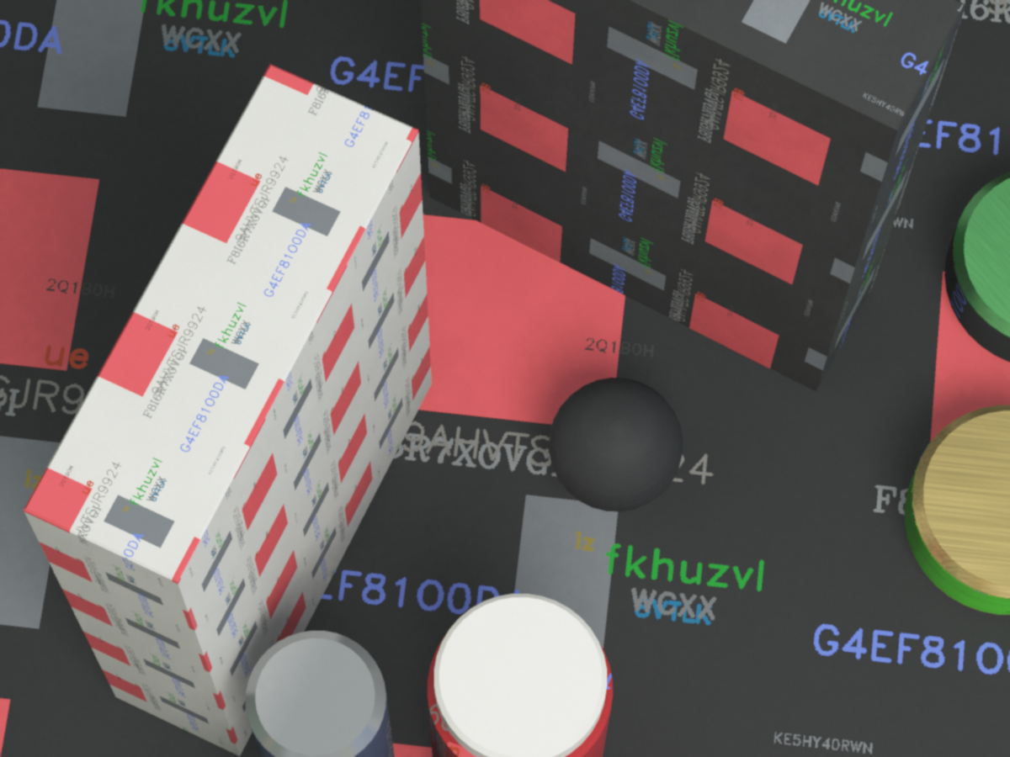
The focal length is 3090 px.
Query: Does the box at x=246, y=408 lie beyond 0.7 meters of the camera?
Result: Yes.
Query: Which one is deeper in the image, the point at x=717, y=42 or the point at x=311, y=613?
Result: The point at x=311, y=613.
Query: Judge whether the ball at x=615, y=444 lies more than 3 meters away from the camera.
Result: No.
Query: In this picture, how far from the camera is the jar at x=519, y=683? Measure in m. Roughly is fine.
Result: Around 1.2 meters.
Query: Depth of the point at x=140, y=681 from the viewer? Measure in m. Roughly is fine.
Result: Around 1.2 meters.
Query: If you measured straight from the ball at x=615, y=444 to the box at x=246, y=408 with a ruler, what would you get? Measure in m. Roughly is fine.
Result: Around 0.3 meters.
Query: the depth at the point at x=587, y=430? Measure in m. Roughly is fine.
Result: Around 1.3 meters.
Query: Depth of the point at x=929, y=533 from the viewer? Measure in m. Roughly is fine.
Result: Around 1.3 meters.
